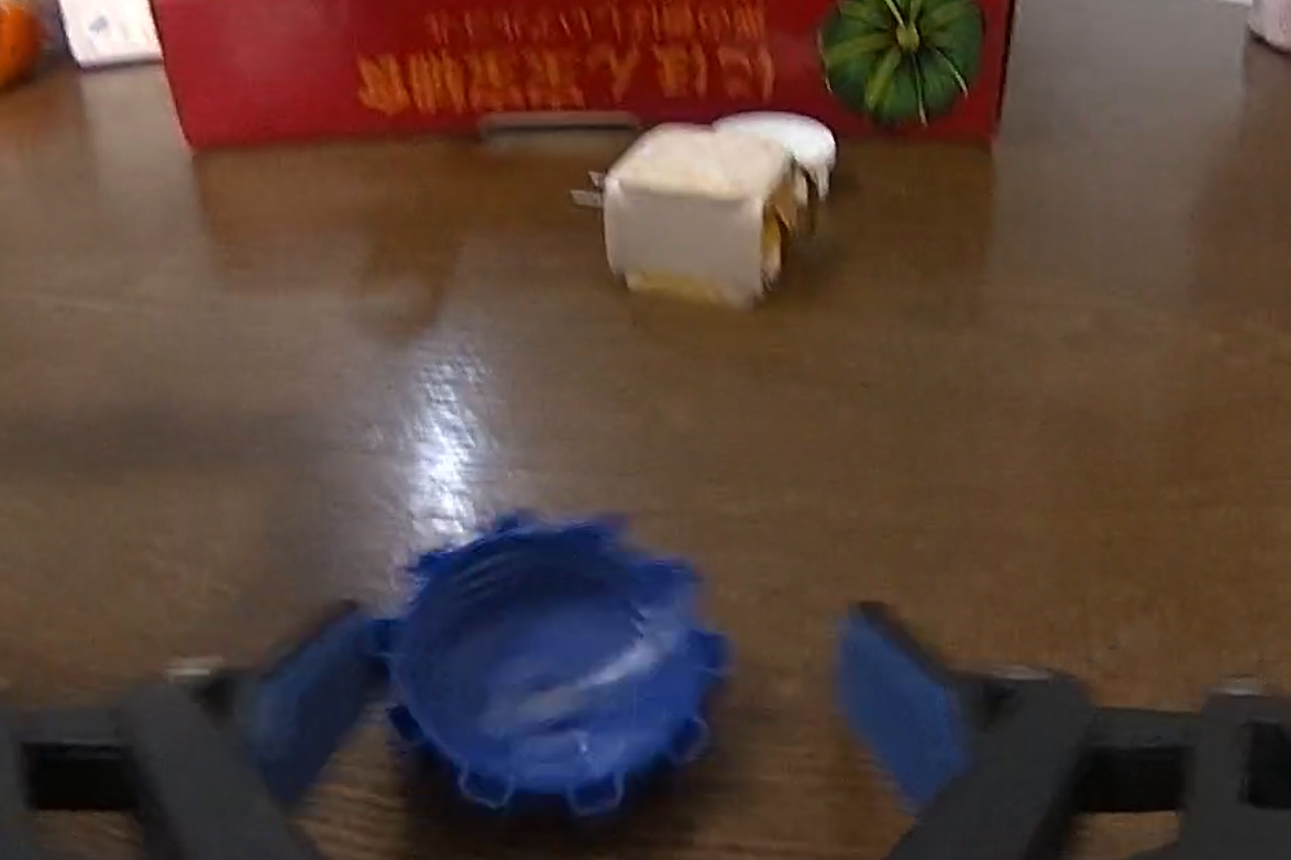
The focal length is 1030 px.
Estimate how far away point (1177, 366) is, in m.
0.236
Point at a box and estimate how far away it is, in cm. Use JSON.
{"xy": [591, 46], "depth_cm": 34.8}
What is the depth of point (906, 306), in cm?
26.5
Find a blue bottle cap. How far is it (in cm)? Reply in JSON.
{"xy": [556, 680], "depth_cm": 13.2}
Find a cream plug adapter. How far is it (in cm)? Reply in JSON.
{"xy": [702, 218], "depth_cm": 25.8}
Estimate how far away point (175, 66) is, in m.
0.373
